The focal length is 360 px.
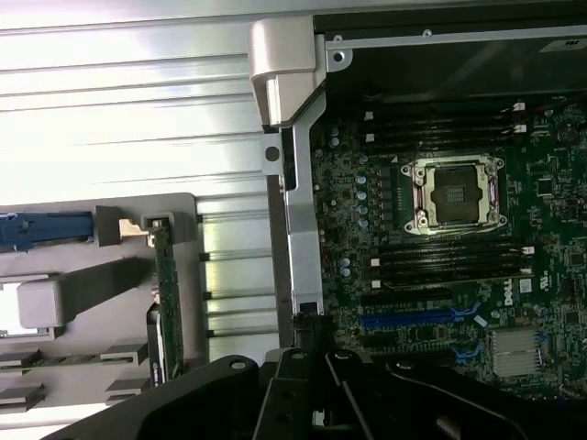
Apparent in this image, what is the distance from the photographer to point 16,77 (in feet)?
1.186

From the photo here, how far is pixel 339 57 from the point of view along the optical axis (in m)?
0.201

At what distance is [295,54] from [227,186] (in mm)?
190

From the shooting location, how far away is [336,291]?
0.353 m

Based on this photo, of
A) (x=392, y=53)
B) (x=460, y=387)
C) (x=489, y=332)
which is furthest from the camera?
(x=489, y=332)

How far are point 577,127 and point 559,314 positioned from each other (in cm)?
18.6

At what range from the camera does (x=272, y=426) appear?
0.235 ft

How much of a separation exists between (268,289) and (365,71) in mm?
224

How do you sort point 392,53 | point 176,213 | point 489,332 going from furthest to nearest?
point 489,332 > point 176,213 > point 392,53

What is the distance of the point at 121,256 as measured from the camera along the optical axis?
1.185 ft

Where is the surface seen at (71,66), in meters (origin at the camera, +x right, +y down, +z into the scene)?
(-0.224, -0.160, 0.361)

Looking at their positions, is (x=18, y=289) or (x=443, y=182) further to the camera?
(x=443, y=182)

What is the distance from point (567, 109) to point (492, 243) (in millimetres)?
151

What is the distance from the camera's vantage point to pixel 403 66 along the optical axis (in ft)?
0.805

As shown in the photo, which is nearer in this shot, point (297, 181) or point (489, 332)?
point (297, 181)

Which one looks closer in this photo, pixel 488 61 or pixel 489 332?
pixel 488 61

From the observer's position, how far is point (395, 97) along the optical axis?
33.5 cm

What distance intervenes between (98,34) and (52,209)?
0.597 ft

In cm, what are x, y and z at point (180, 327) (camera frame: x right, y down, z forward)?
(-10.6, 9.7, 33.9)

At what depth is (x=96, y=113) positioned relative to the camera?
1.189 feet

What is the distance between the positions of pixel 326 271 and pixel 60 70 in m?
0.335

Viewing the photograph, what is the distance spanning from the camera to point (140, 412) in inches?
3.09

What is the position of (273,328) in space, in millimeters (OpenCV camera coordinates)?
(-19, 107, 371)
